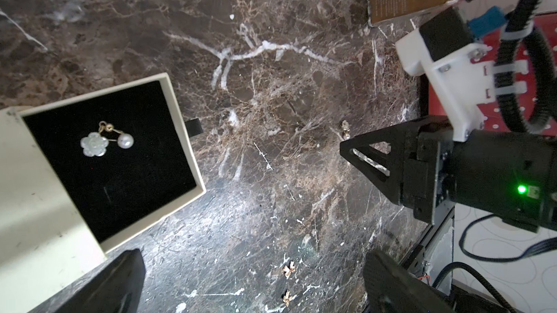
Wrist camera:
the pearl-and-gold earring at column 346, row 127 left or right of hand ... Right
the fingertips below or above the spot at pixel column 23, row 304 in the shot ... Above
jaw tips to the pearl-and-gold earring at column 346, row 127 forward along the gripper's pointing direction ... 20 centimetres
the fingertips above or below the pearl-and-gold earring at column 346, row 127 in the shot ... Below
